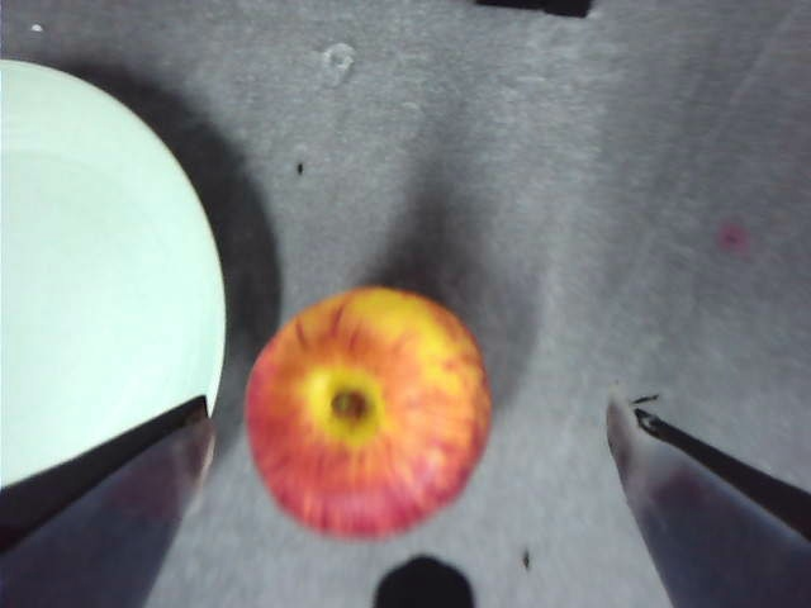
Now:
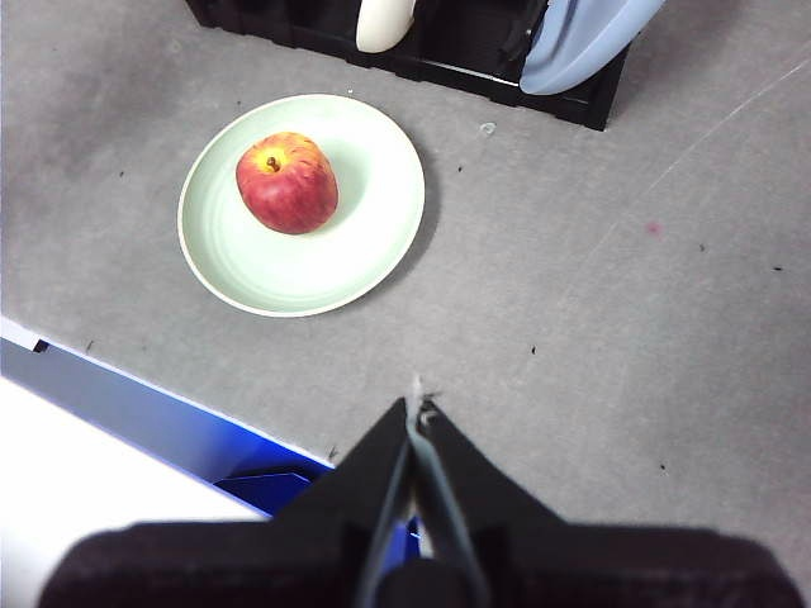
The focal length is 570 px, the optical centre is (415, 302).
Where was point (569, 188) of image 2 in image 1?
[536, 171]
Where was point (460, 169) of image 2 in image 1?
[300, 168]
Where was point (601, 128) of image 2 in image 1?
[581, 11]
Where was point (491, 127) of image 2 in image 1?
[345, 54]
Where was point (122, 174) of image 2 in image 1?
out of view
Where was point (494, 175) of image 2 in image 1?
[374, 170]
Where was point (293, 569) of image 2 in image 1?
on the gripper
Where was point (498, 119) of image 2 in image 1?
[357, 32]
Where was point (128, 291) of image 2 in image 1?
out of view
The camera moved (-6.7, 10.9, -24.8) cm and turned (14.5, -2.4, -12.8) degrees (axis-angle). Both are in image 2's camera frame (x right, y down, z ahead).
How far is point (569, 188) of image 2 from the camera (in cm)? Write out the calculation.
Same point in image 1: (536, 171)
Lens distortion: small
Without the rotation = (536, 171) rotated by (-14.5, 2.4, 12.8) degrees = (568, 348)
Shift in y = 348 - 188 = 160 px
Pixels from centre = 348 - 302 = 46 px
Depth = (focal length * move down - pixels from centre * move ahead) / shift = (570 * 10.9 - 46 * (-24.8)) / 160 = (6213 - (-1140.8)) / 160 = 7353.8 / 160 = 46.0 cm
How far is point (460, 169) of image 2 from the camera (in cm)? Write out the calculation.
Same point in image 1: (300, 168)
Lens distortion: small
Without the rotation = (300, 168) rotated by (-14.5, 2.4, 12.8) degrees = (343, 295)
Shift in y = 295 - 169 = 126 px
Pixels from centre = 295 - 302 = -7 px
Depth = (focal length * move down - pixels from centre * move ahead) / shift = (570 * 10.9 - (-7) * (-24.8)) / 126 = (6213 - 173.6) / 126 = 6039.4 / 126 = 47.9 cm
